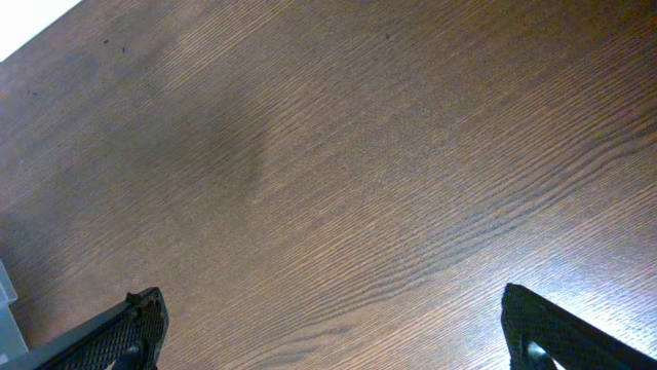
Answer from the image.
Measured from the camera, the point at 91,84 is 34.1 cm away.
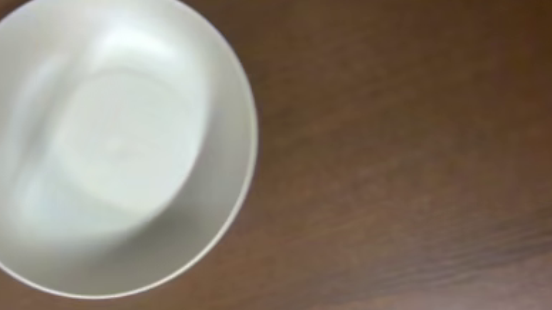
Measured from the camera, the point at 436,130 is 34.3 cm away.
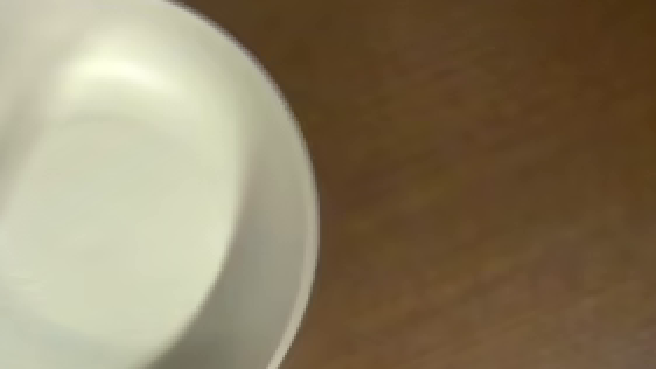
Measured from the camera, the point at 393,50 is 35.9 cm away.
